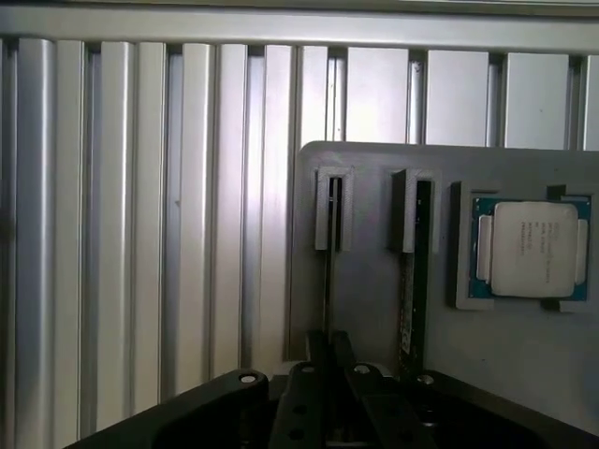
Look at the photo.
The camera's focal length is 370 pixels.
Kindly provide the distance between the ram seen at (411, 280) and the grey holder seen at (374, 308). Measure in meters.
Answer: Around 0.024 m.
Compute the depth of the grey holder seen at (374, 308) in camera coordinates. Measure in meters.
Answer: It's 0.174 m away.
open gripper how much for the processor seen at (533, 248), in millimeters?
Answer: Approximately 51 mm.
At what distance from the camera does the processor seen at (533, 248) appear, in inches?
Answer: Maybe 6.3 in.
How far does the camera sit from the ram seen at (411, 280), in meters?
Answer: Roughly 0.161 m from the viewpoint.
